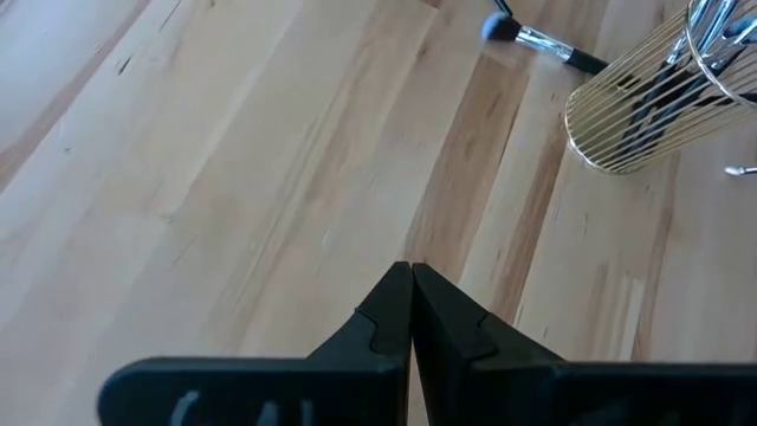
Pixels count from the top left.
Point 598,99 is 0.8 inches above the tabletop.
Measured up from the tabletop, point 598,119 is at 0.6 inches.
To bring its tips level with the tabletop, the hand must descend 5.2 inches.
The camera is 9.5 inches above the tabletop.
